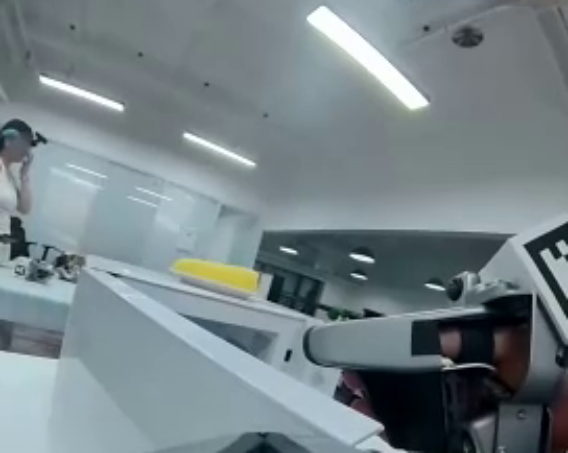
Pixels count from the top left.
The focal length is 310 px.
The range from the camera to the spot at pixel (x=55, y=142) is 452 centimeters.
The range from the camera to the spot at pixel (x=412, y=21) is 265 centimeters.
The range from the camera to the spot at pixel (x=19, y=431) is 30 centimeters.
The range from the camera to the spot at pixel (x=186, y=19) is 346 centimeters.
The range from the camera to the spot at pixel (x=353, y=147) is 476 centimeters.
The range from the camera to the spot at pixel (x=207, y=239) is 577 centimeters.
